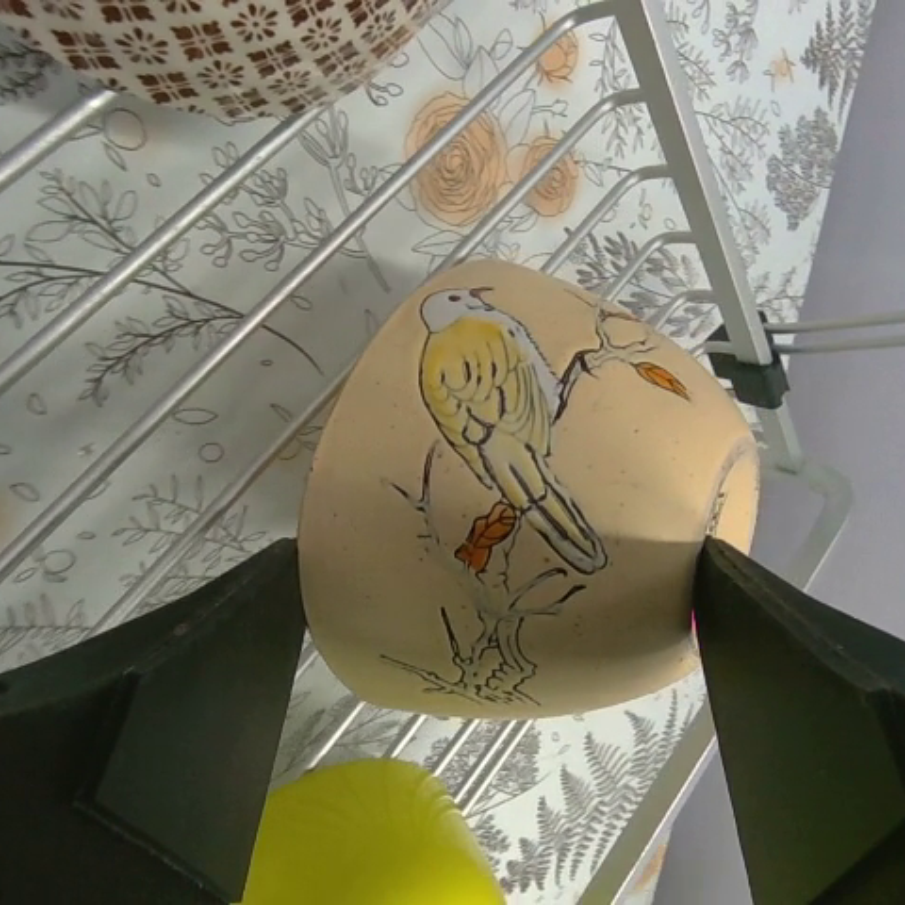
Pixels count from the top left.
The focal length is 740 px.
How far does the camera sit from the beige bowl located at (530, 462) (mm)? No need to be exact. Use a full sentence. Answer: Judging by eye, the beige bowl located at (530, 462) is 130 mm from the camera.
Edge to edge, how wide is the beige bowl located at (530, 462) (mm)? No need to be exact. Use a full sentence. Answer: The real width of the beige bowl located at (530, 462) is roughly 73 mm.
